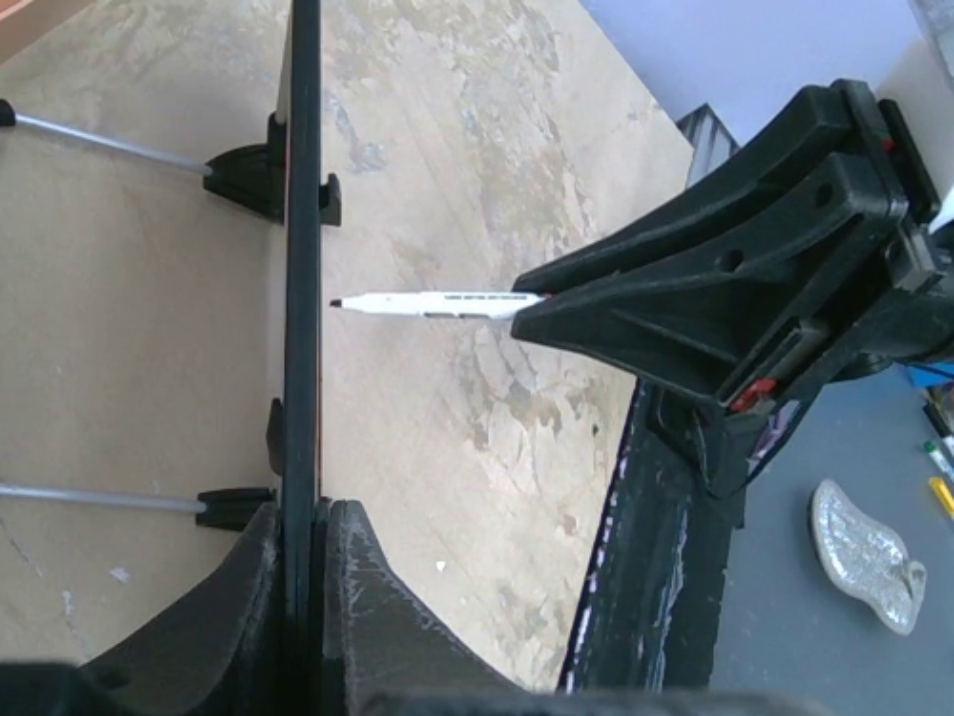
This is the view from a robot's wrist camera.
Q: Along the approach direction, how far is the white marker at <508, 302> past the fingertips?
A: 15.4 cm.
Q: What's the horizontal offset of the white marker at <508, 302> from the tool tip in this view?
A: Right by 6.4 cm.
